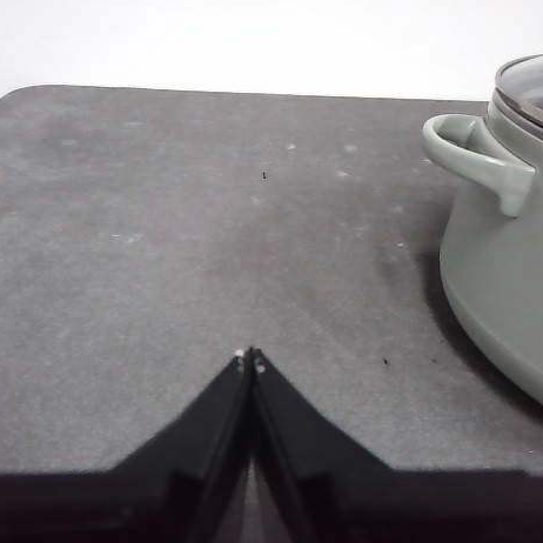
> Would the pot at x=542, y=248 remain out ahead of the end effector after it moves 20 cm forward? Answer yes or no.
No.
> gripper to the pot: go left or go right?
Right.
